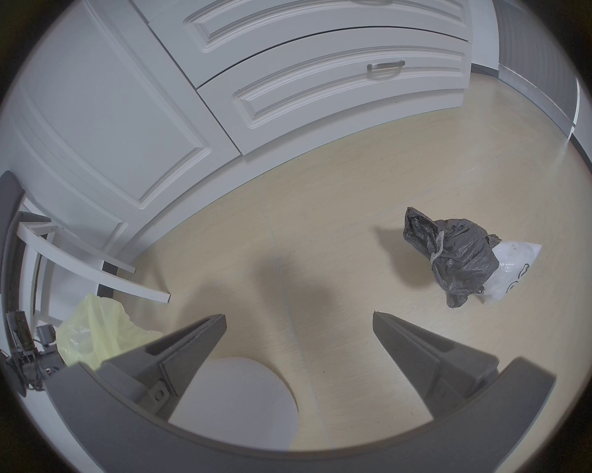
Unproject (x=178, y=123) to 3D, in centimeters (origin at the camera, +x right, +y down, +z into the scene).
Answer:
(-24.4, -23.5, 24.0)

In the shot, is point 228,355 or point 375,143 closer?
point 228,355

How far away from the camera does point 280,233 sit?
12.50 inches

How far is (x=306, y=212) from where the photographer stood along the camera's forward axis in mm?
318

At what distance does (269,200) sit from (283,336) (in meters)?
0.29

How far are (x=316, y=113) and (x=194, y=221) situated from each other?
45.5 centimetres

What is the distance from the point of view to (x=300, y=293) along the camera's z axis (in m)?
0.25

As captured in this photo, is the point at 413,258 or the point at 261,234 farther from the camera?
the point at 261,234

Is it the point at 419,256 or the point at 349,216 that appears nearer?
the point at 419,256

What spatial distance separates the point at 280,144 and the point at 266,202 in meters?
0.15

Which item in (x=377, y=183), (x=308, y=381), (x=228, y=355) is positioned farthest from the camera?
(x=377, y=183)

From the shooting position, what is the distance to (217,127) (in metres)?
0.28

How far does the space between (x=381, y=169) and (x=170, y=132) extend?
0.46m

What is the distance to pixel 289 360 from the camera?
20.9 cm

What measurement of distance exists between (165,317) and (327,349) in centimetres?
42.0

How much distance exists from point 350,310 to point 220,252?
299mm

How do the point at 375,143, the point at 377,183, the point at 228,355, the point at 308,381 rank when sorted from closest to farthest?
the point at 308,381, the point at 228,355, the point at 377,183, the point at 375,143

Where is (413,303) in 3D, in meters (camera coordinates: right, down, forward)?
(0.166, 0.094, 0.185)

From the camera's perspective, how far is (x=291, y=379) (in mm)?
194

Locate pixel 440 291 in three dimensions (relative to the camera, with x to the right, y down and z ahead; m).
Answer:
(0.208, 0.079, 0.175)

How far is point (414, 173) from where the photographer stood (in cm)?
27.0

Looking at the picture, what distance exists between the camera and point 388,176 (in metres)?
0.29

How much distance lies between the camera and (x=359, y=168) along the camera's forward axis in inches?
12.71
